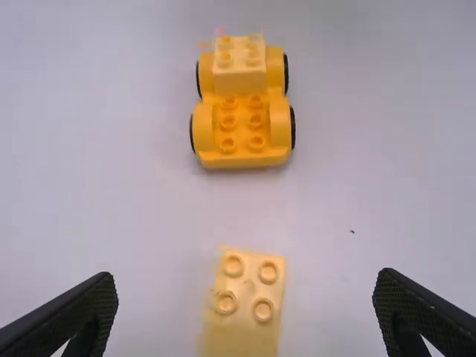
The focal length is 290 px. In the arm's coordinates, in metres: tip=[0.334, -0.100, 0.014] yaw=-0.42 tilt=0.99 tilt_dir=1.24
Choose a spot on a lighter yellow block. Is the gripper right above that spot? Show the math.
Lighter yellow block: at (240, 66)
Going straight down, the gripper lands at: (256, 301)
Gap right in the picture ≈ -0.004 m
Gap up in the picture ≈ 0.125 m
Picture right, in the arm's axes = (cos(yaw), sin(yaw)) = (cos(-0.42), sin(-0.42)) = (0.913, -0.408)
Picture up, in the arm's axes = (-sin(yaw), cos(yaw)) = (0.408, 0.913)
Move = gap right × picture right + gap up × picture up = -0.004 × (0.913, -0.408) + 0.125 × (0.408, 0.913) = (0.047, 0.116) m
New position = tip + move = (0.334, -0.100) + (0.047, 0.116) = (0.381, 0.016) m
Length of the move = √(0.047² + 0.116²) = 0.125 m
Lined up (within 0.02 m)? 0.125 ≥ 0.02, so no
